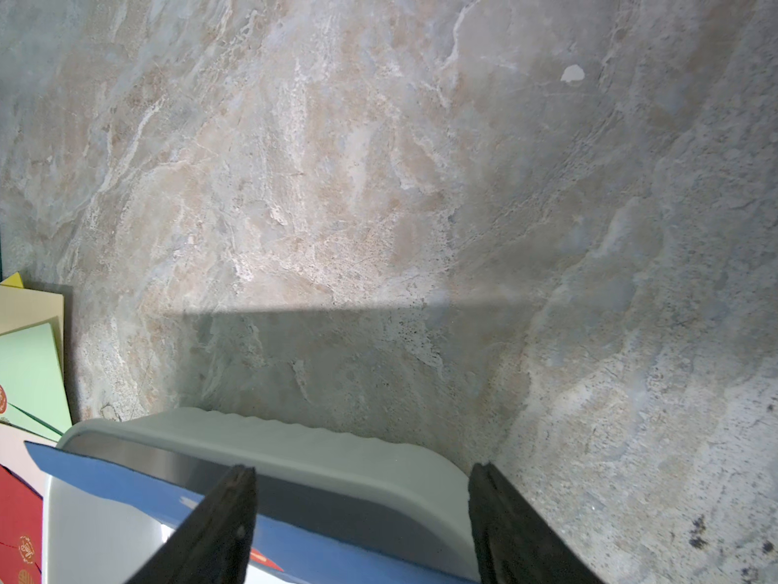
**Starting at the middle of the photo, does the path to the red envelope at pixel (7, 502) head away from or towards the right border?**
Away from.

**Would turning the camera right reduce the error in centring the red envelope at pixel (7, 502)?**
No.

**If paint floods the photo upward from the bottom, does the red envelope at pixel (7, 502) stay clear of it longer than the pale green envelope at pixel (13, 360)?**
No.

